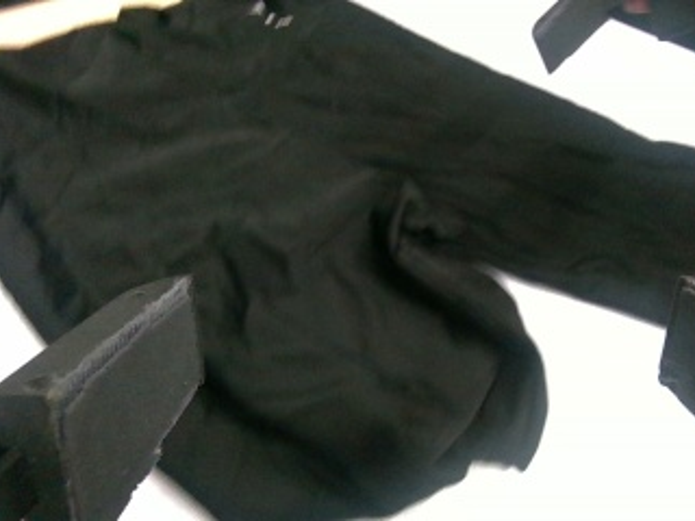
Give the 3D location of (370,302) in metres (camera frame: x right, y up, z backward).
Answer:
(0.012, -0.021, -0.233)

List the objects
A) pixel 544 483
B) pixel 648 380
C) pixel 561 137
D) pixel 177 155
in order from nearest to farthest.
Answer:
pixel 544 483, pixel 648 380, pixel 177 155, pixel 561 137

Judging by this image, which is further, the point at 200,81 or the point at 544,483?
the point at 200,81

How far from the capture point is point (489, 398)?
207mm

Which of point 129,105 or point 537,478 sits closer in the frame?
point 537,478

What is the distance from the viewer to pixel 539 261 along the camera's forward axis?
0.259 meters

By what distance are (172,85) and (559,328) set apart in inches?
11.30

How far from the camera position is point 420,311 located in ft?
0.757

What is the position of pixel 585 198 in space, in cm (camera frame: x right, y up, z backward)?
(15.8, 4.1, -29.9)

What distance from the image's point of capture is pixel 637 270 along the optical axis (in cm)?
26.3

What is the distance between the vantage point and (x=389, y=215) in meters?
0.268

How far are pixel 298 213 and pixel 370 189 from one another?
4.7 centimetres

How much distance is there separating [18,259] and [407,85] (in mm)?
272

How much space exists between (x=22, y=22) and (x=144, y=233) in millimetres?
267

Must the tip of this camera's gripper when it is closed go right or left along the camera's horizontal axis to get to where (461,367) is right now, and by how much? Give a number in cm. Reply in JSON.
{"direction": "right", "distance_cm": 3.3}

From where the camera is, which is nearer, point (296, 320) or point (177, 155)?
point (296, 320)

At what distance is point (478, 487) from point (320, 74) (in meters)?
0.293

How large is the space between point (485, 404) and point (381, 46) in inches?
12.05

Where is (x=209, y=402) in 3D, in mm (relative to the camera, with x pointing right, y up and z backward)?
(-55, -57, -195)

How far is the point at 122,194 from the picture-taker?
0.261m

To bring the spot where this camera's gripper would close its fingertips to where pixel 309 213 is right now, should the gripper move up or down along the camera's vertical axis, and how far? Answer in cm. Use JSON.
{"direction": "up", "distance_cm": 3.2}

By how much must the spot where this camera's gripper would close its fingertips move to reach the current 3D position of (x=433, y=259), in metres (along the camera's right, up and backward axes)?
(0.026, 0.007, -0.139)

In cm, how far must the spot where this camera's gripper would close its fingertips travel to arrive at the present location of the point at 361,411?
10.6

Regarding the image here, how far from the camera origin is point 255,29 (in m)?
0.379

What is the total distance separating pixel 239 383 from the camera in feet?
0.659

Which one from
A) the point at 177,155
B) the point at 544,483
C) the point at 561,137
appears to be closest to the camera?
the point at 544,483

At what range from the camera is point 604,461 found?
19.3cm
